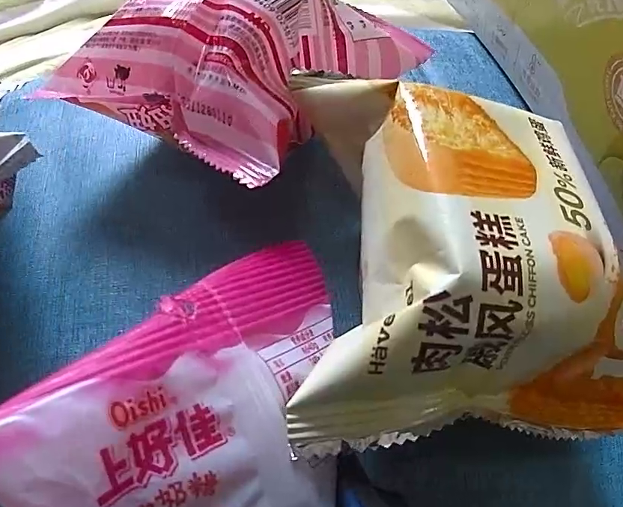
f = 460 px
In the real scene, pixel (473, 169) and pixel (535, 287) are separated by 0.029 meters, point to point.
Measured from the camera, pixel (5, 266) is 0.149 meters away.
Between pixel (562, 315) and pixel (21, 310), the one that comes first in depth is pixel (562, 315).
